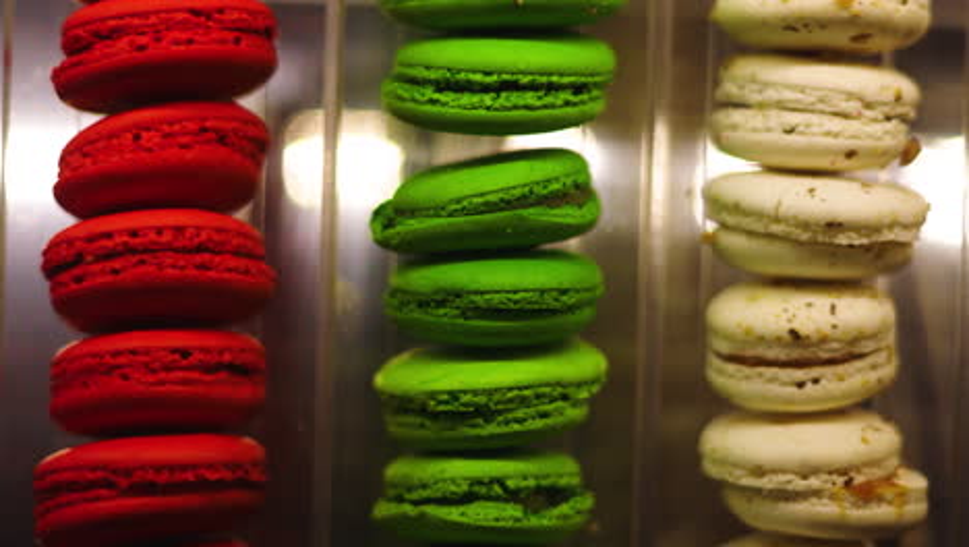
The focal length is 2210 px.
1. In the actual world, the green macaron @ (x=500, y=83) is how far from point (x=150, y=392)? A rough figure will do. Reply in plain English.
I'd say 9 centimetres.
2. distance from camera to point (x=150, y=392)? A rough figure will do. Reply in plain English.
Estimated at 43 centimetres.
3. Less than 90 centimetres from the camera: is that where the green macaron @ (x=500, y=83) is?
Yes.
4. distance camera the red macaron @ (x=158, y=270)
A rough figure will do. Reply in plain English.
Roughly 43 centimetres from the viewpoint.
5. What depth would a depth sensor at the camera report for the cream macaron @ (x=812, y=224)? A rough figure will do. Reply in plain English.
The camera is 44 centimetres from the cream macaron @ (x=812, y=224).
